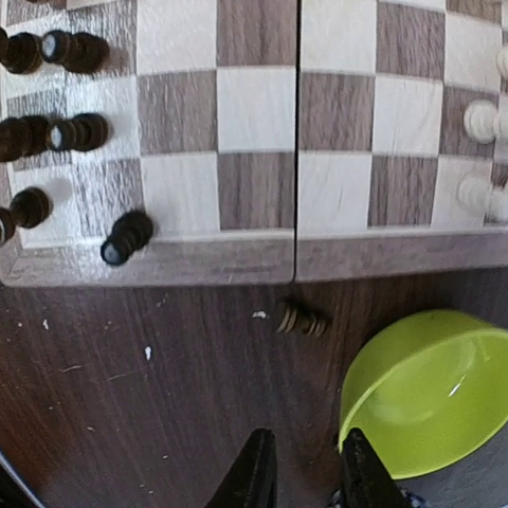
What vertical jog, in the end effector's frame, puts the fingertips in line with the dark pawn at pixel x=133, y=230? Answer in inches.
up by 1.8 inches
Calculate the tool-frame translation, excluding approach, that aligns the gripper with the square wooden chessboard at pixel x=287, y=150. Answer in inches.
left by 0.3 inches and up by 2.7 inches
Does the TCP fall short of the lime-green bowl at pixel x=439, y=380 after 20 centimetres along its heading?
no
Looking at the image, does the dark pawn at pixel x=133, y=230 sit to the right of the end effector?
no
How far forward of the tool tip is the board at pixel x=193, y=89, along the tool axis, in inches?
2.6 inches
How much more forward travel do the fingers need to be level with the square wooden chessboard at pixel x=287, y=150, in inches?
2.7 inches
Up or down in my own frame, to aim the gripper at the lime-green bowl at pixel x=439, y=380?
down
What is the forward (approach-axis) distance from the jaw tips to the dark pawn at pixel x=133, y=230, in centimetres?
4.9 centimetres
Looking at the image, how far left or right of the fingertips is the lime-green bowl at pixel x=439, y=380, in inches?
right by 3.3 inches
